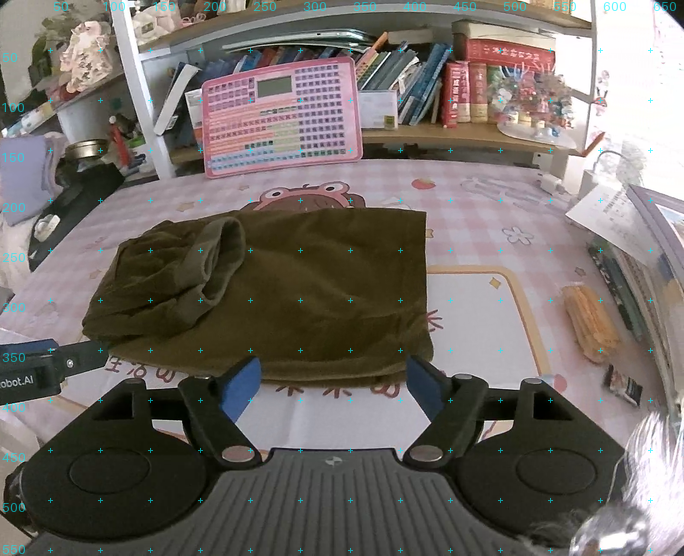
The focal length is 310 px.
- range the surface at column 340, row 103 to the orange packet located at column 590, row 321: 523 millimetres
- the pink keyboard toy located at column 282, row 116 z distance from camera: 537 millimetres
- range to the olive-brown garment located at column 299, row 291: 288 millimetres
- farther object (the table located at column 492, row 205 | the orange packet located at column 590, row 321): the table
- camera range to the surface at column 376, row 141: 555 millimetres
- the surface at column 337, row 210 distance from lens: 363 millimetres
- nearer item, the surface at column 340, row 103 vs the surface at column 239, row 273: the surface at column 239, row 273
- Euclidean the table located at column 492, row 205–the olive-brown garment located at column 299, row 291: 308 millimetres
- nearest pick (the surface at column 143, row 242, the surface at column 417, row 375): the surface at column 417, row 375
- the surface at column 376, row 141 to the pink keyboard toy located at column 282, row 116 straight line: 184 millimetres
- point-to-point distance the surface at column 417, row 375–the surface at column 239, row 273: 250 millimetres
